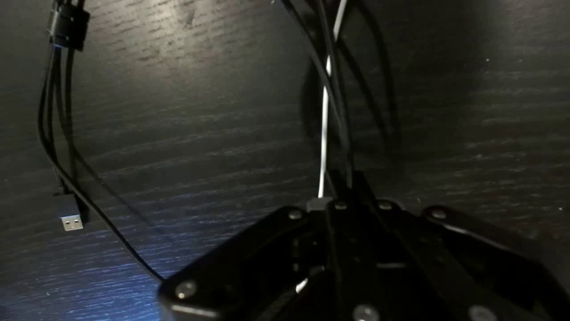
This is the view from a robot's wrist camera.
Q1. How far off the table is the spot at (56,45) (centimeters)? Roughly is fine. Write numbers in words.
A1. Zero centimetres.

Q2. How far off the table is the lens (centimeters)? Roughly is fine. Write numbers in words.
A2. Twenty centimetres.

